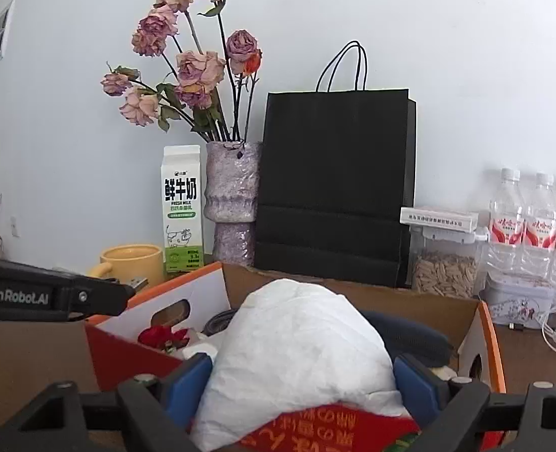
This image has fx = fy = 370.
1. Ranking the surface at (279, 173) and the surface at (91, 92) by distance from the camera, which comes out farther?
My answer is the surface at (91, 92).
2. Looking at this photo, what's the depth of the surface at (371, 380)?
It's roughly 110 mm from the lens.
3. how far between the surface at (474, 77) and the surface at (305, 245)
Looks like 418 mm.
